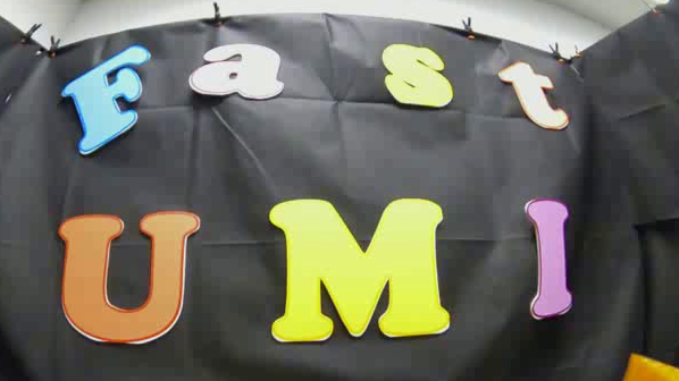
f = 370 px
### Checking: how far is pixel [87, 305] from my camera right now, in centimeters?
55 centimeters

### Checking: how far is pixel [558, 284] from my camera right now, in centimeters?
69 centimeters

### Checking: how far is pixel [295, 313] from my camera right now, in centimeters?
60 centimeters

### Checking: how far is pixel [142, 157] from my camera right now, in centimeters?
73 centimeters

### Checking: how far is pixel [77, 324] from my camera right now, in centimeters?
53 centimeters

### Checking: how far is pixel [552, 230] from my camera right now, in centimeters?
73 centimeters

